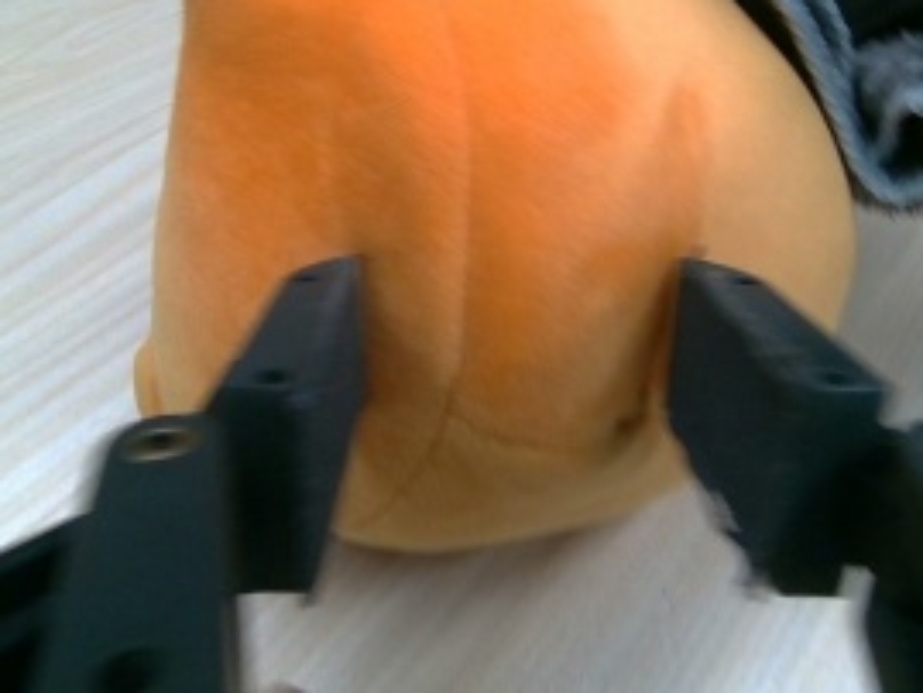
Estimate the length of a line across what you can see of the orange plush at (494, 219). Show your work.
Physical span ≈ 11.6 cm
Edges: (163, 193), (851, 249)
Apparent span = √((851 − 163)² + (249 − 193)²) = 690 px
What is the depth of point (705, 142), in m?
0.104
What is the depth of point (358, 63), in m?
0.104
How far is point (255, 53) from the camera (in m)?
0.114
